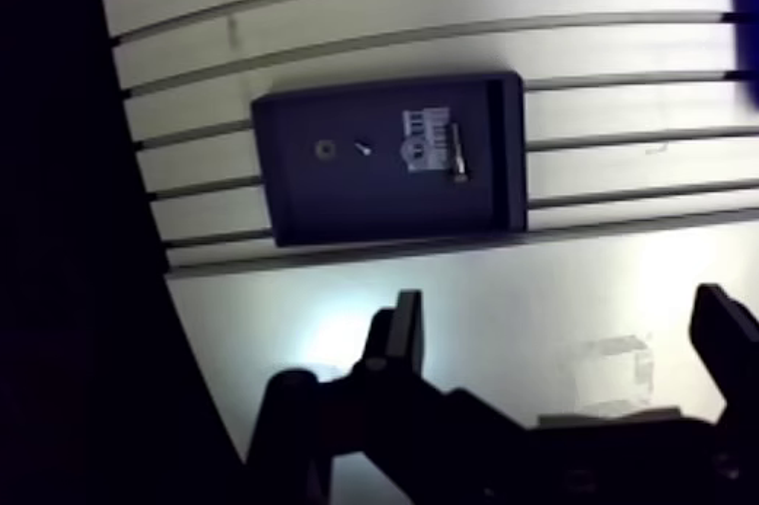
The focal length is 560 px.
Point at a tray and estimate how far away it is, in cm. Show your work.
Pixel: (292, 198)
Edge pixels: (261, 170), (525, 152)
Apparent size = √((525 - 261)² + (170 - 152)²) = 265 px
Real size ≈ 20.9 cm
Depth = focal length · real size / apparent size = 560 · 20.9 / 265 = 44.2 cm
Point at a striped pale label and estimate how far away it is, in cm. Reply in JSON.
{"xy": [420, 122], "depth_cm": 43.4}
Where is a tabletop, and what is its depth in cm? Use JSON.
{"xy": [650, 102], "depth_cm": 43.1}
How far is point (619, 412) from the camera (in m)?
0.548
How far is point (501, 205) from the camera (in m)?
0.449
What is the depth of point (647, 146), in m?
0.446
